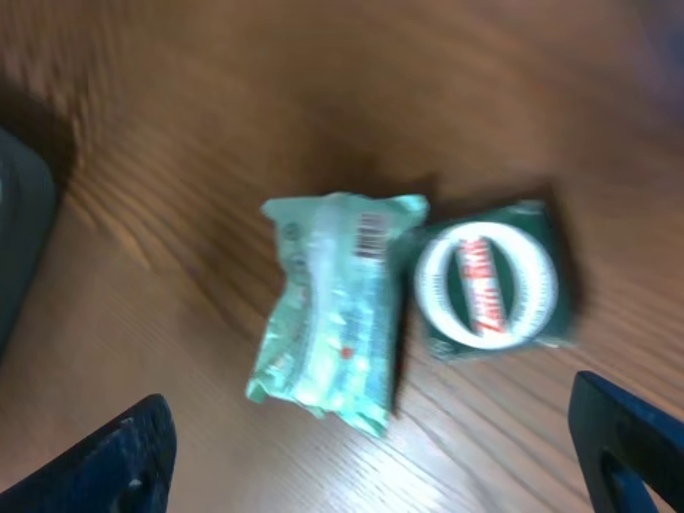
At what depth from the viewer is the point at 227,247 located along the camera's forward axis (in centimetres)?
29.9

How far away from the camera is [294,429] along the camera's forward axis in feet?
0.907

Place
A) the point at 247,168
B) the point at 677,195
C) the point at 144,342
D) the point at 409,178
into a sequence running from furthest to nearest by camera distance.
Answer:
1. the point at 144,342
2. the point at 247,168
3. the point at 409,178
4. the point at 677,195

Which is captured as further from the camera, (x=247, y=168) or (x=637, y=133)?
(x=247, y=168)

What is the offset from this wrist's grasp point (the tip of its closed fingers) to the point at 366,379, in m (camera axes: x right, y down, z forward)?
(0.010, 0.027, 0.137)

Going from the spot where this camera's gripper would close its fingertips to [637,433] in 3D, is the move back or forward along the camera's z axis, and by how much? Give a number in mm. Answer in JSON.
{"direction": "back", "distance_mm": 24}

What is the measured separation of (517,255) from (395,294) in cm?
6.3

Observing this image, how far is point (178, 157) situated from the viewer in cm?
31.8

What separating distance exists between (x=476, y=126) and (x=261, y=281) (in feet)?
0.506

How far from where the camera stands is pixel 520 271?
0.200 meters

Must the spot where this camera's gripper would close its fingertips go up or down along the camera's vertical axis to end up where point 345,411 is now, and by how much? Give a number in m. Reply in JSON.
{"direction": "down", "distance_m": 0.045}

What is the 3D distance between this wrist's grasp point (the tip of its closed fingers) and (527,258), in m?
0.133

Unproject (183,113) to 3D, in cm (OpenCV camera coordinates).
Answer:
(-10.8, -9.8, 31.7)

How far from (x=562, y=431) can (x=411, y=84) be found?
0.206 metres

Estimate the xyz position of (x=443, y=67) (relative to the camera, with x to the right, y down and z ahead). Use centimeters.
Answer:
(5.4, -10.0, 24.2)

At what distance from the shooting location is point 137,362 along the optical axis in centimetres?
33.0

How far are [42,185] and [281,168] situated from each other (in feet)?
0.672

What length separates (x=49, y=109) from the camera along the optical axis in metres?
0.377

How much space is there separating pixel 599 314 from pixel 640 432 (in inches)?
6.41

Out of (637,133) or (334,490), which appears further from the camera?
(334,490)

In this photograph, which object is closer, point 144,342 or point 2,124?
point 144,342

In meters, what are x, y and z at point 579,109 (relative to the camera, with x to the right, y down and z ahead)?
(0.113, -0.070, 0.214)

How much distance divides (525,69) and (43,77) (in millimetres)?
372

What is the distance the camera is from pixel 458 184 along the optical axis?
0.238 metres

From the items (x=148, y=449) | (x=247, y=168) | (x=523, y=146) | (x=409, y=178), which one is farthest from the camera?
(x=247, y=168)

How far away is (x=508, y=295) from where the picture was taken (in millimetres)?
202

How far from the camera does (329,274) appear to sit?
8.88 inches
